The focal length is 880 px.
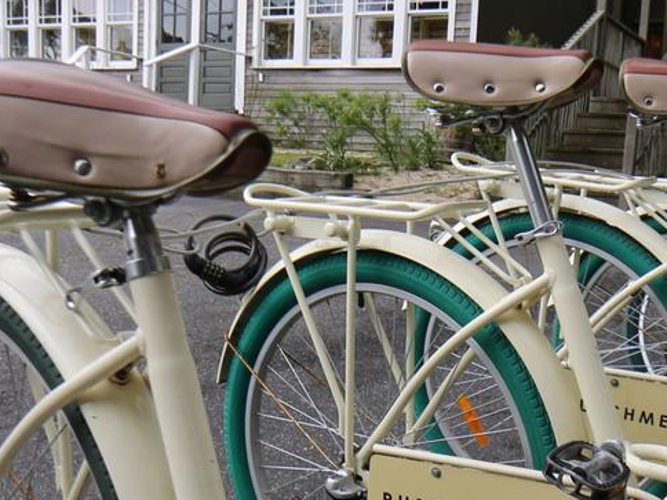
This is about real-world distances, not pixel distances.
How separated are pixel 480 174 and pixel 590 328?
1.87 ft

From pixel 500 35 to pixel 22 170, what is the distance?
1198 centimetres

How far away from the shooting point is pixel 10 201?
1.44 metres

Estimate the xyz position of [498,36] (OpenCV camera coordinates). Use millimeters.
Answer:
(2392, -3086, 12342)

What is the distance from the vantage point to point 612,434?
1.81 metres

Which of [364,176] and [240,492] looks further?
[364,176]

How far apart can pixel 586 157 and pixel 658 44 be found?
629cm

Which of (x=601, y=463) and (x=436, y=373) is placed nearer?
(x=601, y=463)

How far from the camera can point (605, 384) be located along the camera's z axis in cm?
186

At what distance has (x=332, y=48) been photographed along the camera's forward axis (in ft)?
44.7

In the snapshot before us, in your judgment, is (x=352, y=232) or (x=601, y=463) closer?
(x=601, y=463)

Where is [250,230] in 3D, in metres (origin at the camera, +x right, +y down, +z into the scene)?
(-0.14, -0.04, 1.61)

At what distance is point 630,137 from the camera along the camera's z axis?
8.69 m

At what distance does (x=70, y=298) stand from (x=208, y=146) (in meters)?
0.47

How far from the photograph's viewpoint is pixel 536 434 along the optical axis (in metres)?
1.86

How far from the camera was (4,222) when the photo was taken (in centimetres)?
128

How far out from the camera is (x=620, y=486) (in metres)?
1.62

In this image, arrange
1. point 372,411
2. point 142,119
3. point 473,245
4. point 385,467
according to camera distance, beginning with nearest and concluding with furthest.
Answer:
point 142,119
point 385,467
point 473,245
point 372,411

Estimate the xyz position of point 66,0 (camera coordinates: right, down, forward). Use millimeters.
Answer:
(-4854, -4654, 16707)

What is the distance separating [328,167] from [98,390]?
7.84 m

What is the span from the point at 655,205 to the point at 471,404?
1069 mm

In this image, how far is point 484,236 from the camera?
237cm

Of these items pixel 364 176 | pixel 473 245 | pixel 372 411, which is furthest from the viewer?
pixel 364 176
